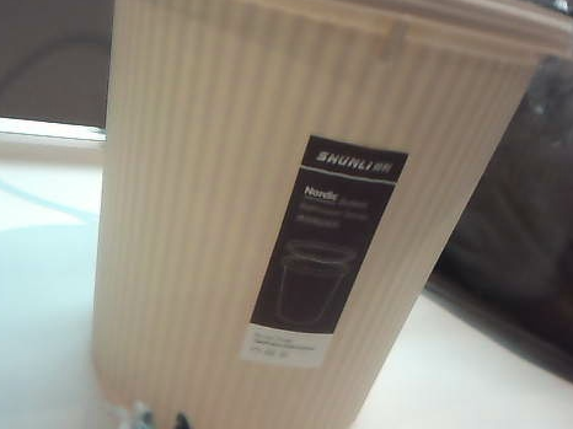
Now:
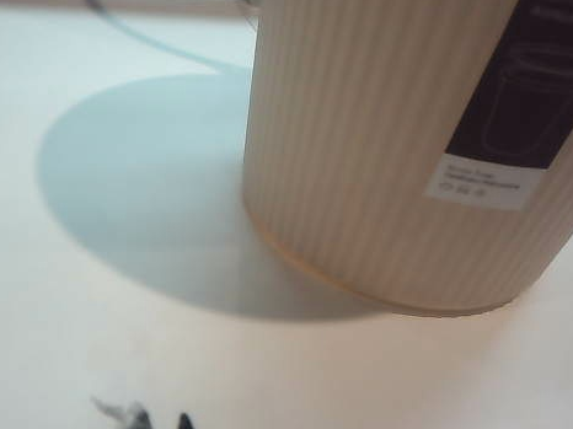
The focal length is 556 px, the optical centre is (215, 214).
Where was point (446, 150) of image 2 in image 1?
[251, 321]
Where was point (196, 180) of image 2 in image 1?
[46, 337]
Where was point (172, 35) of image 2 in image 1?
[37, 183]
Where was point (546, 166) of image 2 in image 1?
[332, 332]
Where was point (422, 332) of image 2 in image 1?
out of view
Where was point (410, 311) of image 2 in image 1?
out of view
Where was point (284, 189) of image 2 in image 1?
[125, 350]
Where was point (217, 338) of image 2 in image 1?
out of view
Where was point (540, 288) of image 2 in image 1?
[358, 426]
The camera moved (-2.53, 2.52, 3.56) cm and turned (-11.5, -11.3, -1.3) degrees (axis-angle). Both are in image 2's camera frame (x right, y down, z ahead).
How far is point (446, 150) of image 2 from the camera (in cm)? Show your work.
In image 1: (251, 321)
Lens distortion: small
Without the rotation = (251, 321) rotated by (11.5, 11.3, 1.3) degrees = (361, 211)
Parallax in x = 361 - 446 = -85 px
Pixels from centre = 361 - 215 = 146 px
Depth = (focal length * move right - pixels from centre * move ahead) / parallax = (556 * (-2.53) - 146 * 3.56) / (-85) = (-1406.68 - 519.76) / (-85) = -1926.44 / (-85) = 22.7 cm
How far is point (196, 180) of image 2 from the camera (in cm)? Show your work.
In image 1: (46, 337)
Lens distortion: small
Without the rotation = (46, 337) rotated by (11.5, 11.3, 1.3) degrees = (162, 218)
Parallax in y = 218 - 180 = 38 px
Pixels from centre = 218 - 214 = 4 px
Depth = (focal length * move down - pixels from centre * move ahead) / parallax = (556 * 2.52 - 4 * 3.56) / 38 = (1401.12 - 14.24) / 38 = 1386.88 / 38 = 36.5 cm
